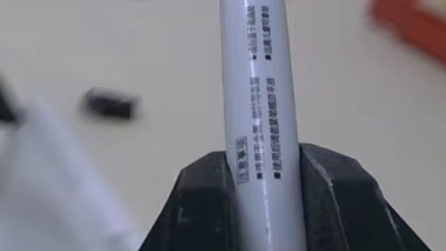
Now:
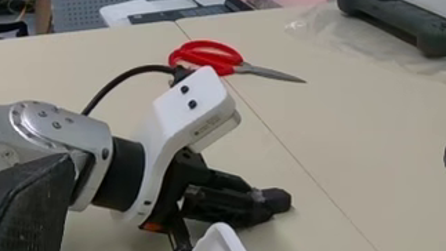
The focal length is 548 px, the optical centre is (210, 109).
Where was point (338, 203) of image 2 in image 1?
[174, 104]
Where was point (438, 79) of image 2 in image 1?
out of view
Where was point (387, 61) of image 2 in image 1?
out of view
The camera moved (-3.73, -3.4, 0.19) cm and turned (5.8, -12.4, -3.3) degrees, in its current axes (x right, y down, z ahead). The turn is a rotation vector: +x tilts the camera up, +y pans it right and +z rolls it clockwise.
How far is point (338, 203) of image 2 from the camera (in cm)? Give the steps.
In image 1: (174, 104)
Lens distortion: small
With the camera's turn undone = (174, 104) rotated by (-5.8, 12.4, 3.3) degrees = (292, 161)
Disparity in x = 292 - 338 = -46 px
Pixels from centre = 292 - 210 = 82 px
Depth = (focal length * move right - pixels from centre * move ahead) / disparity = (548 * (-3.73) - 82 * 0.19) / (-46) = (-2044.04 - 15.58) / (-46) = -2059.62 / (-46) = 44.8 cm
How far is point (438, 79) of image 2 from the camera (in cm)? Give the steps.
In image 1: out of view, so can't triangulate
Estimated depth: about 66.0 cm
